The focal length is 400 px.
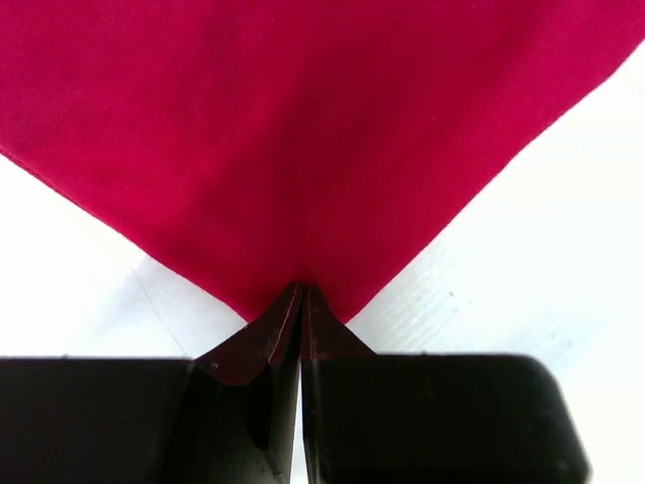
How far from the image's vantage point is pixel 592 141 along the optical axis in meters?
0.143

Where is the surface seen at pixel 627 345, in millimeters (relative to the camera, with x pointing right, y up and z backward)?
(143, -45, -180)

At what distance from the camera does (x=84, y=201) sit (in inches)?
5.05

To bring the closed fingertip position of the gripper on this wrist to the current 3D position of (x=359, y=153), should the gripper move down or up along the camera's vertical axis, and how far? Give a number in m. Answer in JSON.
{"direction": "up", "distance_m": 0.048}

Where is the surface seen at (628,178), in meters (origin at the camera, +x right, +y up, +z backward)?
(0.120, 0.027, -0.150)

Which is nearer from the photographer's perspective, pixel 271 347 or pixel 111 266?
pixel 271 347

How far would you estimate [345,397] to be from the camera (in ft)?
0.107

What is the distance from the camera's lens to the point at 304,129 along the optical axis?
12.6cm

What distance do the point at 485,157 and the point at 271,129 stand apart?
0.243 ft

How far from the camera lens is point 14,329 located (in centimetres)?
14.6

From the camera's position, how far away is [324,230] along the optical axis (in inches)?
5.39

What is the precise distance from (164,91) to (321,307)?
0.081 metres

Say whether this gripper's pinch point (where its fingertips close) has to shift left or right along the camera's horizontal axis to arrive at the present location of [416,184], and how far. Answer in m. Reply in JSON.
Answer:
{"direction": "right", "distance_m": 0.039}

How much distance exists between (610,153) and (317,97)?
113mm

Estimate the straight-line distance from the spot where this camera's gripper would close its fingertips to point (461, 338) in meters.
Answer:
0.072

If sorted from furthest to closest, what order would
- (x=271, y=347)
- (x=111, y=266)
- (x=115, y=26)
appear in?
(x=111, y=266), (x=115, y=26), (x=271, y=347)

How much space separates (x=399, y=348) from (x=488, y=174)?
0.078 m

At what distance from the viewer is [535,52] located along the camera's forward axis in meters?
0.125

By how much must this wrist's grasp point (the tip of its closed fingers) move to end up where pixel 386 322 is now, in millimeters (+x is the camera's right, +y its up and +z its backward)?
(33, -13, -12)

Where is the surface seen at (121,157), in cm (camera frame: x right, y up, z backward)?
(-6.2, 2.9, -12.4)

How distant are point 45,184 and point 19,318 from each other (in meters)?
0.054

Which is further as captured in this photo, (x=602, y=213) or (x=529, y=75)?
(x=602, y=213)

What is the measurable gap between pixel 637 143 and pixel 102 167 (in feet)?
0.623

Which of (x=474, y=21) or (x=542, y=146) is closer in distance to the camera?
(x=474, y=21)

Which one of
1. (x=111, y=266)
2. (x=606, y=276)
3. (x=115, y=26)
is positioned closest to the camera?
(x=115, y=26)

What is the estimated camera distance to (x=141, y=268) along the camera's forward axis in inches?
5.65

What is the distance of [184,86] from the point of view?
0.120 meters
